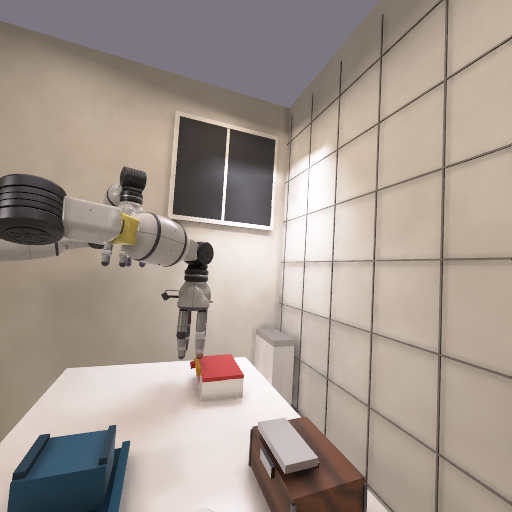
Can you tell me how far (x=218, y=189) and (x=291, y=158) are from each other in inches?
25.01

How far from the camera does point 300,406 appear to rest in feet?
5.43

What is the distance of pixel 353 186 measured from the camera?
1.34 metres

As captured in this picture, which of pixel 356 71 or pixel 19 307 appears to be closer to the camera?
pixel 356 71

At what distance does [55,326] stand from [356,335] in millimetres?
1699

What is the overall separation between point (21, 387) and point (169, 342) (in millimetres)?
817

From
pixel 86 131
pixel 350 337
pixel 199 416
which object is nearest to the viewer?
pixel 199 416

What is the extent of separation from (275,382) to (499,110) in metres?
1.64

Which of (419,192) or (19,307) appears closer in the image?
(419,192)

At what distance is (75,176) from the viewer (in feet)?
5.26

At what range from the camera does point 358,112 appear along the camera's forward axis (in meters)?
1.35

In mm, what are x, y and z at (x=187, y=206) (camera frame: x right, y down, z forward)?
(-477, -345, 1813)

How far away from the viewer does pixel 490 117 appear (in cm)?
78.8

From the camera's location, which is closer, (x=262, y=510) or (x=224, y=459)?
(x=262, y=510)

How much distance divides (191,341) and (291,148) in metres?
1.64

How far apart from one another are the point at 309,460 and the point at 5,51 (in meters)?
2.41

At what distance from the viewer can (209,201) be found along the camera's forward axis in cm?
186.8

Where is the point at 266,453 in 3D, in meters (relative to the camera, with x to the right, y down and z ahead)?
(0.019, 0.356, 0.469)

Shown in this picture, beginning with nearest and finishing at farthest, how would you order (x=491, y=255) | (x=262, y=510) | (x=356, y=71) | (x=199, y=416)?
(x=262, y=510) < (x=199, y=416) < (x=491, y=255) < (x=356, y=71)

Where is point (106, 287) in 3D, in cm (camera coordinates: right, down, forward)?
(-94.5, 19.9, 164.5)

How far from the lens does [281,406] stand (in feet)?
2.58

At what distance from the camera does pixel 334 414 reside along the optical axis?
1348 millimetres

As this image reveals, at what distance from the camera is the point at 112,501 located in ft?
1.33
